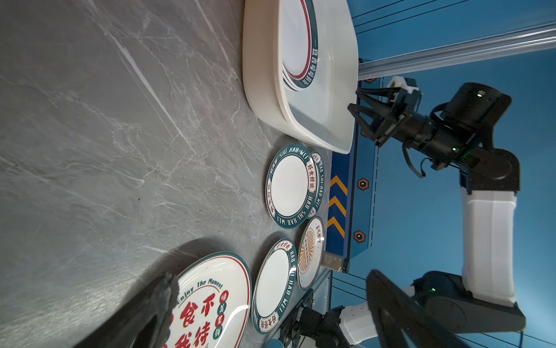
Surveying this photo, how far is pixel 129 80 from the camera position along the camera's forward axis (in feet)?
0.626

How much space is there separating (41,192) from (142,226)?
8.2cm

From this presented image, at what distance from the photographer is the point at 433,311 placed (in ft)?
1.140

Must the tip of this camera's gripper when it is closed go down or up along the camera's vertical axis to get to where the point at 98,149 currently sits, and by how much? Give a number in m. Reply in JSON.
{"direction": "up", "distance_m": 0.069}

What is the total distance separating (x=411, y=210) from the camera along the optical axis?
2.264ft

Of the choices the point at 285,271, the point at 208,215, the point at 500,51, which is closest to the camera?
the point at 208,215

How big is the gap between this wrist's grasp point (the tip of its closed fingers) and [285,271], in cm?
42.6

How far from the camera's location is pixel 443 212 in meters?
0.643

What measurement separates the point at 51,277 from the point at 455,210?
90.5 centimetres

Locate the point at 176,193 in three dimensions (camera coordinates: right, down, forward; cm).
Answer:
(-11.6, 2.6, 23.9)

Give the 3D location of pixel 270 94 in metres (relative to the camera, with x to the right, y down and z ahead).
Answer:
(-0.001, -0.099, 0.272)

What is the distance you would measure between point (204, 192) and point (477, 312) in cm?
47.0

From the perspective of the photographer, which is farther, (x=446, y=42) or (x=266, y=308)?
(x=446, y=42)

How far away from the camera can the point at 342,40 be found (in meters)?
0.553

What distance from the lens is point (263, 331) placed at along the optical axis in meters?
0.395

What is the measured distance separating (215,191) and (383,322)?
0.245 m

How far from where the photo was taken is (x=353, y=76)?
0.607 m

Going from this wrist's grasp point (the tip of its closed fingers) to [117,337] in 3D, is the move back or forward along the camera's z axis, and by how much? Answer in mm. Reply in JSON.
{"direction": "back", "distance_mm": 37}

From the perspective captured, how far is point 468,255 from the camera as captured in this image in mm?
333

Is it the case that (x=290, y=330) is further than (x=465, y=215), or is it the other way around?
(x=290, y=330)

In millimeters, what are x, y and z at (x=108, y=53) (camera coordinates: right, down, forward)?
(-147, -100, 176)

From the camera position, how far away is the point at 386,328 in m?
0.083

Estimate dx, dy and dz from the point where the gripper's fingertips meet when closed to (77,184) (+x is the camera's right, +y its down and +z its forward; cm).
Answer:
(-16.3, -4.0, 7.1)

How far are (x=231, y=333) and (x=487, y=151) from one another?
1.617 feet

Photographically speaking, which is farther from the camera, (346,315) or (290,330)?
(290,330)

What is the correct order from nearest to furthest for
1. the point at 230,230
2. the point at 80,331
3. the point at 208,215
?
1. the point at 80,331
2. the point at 208,215
3. the point at 230,230

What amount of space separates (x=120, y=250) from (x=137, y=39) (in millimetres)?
198
